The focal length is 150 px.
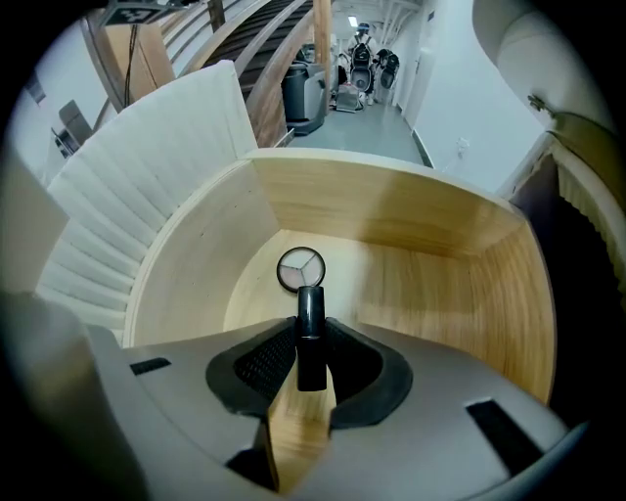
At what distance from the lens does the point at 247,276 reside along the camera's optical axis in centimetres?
16.1

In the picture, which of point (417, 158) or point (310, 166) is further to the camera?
point (417, 158)

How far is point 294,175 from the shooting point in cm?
11.0

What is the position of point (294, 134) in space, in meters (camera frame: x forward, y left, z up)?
(1.250, 0.169, 1.128)

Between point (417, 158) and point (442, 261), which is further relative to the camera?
point (417, 158)

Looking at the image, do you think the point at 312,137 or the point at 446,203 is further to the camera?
the point at 312,137

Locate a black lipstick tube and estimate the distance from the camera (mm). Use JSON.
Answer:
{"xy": [309, 333], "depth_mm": 106}

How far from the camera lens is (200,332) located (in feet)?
0.35

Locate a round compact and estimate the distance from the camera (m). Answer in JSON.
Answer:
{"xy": [301, 270], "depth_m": 0.146}

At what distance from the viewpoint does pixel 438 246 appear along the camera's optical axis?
14.1cm

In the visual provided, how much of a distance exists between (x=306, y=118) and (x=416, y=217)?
1620 millimetres

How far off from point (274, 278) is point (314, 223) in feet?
0.25

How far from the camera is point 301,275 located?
0.473 feet

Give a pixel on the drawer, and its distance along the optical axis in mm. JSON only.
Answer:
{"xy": [420, 285], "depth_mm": 144}

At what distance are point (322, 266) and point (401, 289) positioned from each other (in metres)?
0.09

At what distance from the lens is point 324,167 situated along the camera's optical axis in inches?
3.88

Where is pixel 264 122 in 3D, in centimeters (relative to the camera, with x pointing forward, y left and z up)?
(83.0, 33.4, 88.5)

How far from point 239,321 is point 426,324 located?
20.3 cm

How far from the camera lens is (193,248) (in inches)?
3.66

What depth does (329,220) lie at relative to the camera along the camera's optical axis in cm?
15.4
